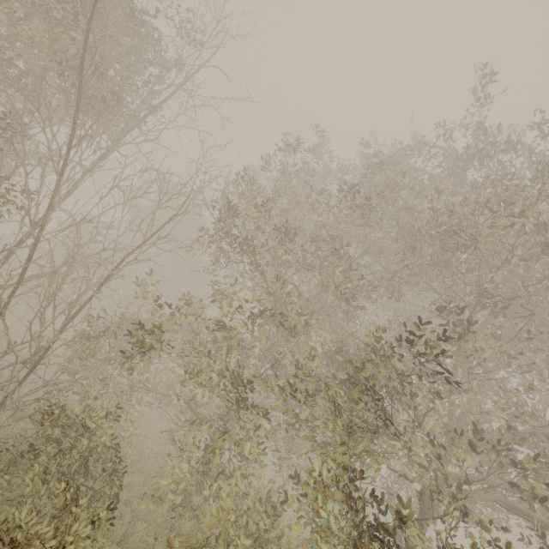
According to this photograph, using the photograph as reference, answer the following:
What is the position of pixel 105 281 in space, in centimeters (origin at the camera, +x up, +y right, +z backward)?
(-17, -400, -652)

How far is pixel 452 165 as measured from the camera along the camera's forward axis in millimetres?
8086

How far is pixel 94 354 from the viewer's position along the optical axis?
768cm

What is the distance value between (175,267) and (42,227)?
16.2 metres

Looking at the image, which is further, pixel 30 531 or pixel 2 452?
pixel 2 452

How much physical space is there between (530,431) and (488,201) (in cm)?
576

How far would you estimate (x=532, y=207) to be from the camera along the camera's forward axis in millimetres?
5195

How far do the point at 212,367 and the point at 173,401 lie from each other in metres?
1.90

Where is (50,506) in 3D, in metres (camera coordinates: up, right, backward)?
(-3.50, -3.38, -4.14)

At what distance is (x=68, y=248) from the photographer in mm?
6430

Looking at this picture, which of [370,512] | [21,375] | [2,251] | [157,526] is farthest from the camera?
[370,512]

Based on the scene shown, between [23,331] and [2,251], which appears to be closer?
[2,251]

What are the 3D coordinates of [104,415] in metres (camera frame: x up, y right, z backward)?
(-3.07, -3.70, -5.97)

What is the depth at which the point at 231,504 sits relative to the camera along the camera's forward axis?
16.3 feet

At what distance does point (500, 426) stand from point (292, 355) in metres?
6.09

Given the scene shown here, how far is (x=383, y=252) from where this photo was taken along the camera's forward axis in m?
8.87

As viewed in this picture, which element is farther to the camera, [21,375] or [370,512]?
[370,512]

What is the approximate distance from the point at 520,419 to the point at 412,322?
15.9 feet

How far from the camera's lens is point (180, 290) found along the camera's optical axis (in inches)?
838

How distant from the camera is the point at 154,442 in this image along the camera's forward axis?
13156 millimetres

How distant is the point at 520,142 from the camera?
6.75 m

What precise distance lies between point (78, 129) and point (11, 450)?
683cm

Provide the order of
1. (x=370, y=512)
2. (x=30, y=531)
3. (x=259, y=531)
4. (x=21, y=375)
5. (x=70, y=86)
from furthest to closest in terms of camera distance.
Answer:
(x=370, y=512) → (x=21, y=375) → (x=70, y=86) → (x=259, y=531) → (x=30, y=531)
